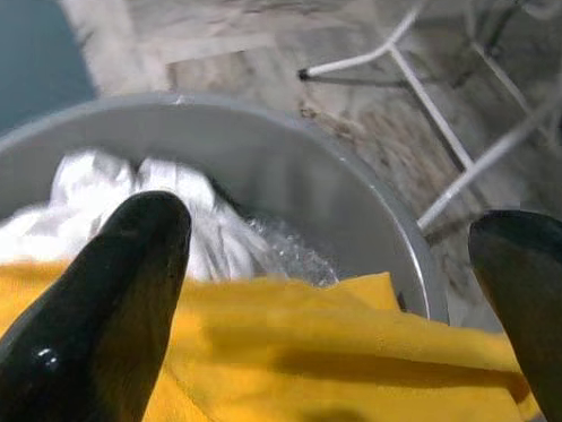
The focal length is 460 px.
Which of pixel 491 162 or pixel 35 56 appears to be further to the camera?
pixel 491 162

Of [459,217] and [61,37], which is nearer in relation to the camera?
[61,37]

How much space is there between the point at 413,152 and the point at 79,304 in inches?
42.62

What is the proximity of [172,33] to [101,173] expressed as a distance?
100.6 cm

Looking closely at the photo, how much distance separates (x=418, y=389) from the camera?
0.19 m

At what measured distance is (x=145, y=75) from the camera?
113.9 centimetres

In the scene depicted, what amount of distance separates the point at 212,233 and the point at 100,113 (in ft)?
0.38

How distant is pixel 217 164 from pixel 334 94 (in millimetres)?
831

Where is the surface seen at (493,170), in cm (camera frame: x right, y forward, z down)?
(50.1, 105.1, -9.6)

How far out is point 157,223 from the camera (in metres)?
0.09

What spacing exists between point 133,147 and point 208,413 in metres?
0.24

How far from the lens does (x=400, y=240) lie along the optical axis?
11.53 inches

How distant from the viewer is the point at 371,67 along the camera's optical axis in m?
1.21

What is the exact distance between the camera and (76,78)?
395 mm

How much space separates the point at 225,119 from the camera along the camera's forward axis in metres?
0.35

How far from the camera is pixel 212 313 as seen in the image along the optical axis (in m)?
0.17

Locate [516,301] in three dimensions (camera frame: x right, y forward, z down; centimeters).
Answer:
(4.4, 8.4, 1.7)

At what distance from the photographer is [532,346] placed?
0.08m

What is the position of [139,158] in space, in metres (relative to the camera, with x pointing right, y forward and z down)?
(-0.110, 0.363, -0.041)

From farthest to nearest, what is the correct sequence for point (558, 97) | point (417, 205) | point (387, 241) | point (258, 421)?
point (417, 205) → point (558, 97) → point (387, 241) → point (258, 421)

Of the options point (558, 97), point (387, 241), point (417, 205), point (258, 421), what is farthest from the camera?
point (417, 205)

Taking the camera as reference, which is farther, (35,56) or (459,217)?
(459,217)
